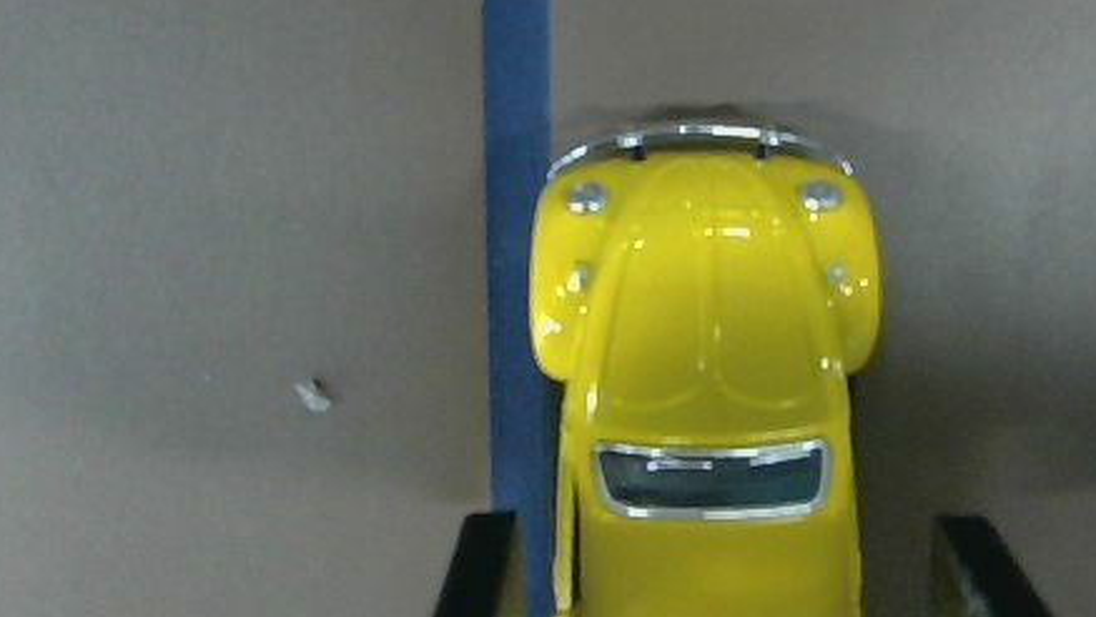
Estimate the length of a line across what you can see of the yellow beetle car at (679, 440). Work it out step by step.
True size ≈ 3.8 cm
Edges: (560, 440), (851, 440)
Size in pixels = 851 − 560 = 291 px
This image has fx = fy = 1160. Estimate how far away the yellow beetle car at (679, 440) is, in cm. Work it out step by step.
Distance = focal length × true size ÷ size in pixels = 1160 × 3.8 ÷ 291 = 15.1 cm
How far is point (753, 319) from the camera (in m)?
0.149
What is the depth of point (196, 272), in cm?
17.9
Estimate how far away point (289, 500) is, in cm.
18.4
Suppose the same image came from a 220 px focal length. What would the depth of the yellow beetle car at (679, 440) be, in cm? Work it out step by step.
Distance = focal length × true size ÷ size in pixels = 220 × 3.8 ÷ 291 = 2.9 cm
